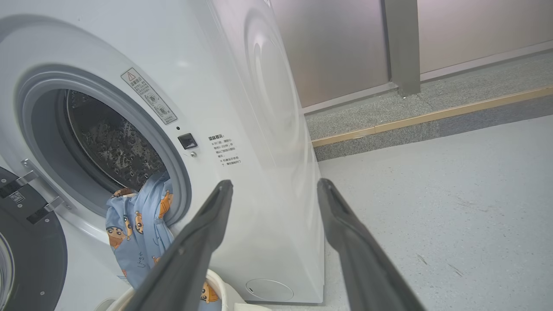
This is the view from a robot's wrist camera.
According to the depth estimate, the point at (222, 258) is 43.0 cm from the camera.
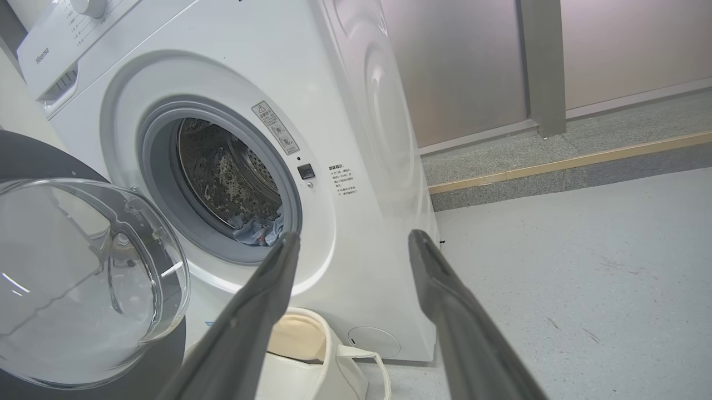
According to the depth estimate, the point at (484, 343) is 6.6 cm from the camera.
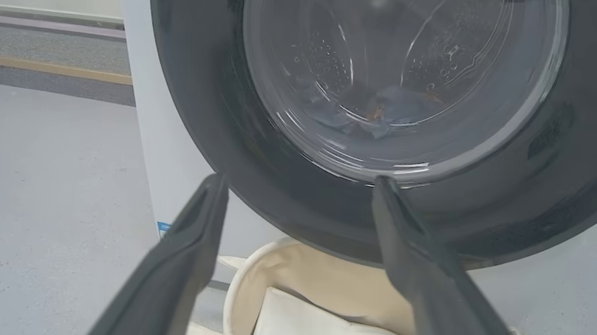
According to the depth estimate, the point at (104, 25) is 144.6 cm from the camera.
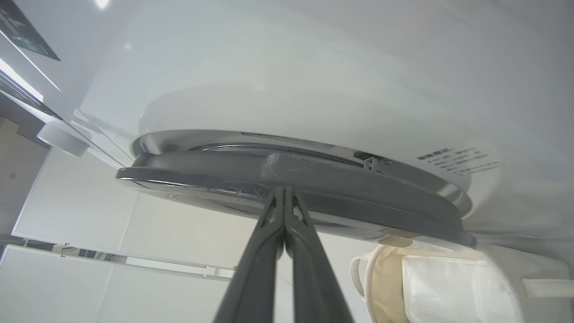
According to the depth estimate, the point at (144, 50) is 10.7 cm from the camera.
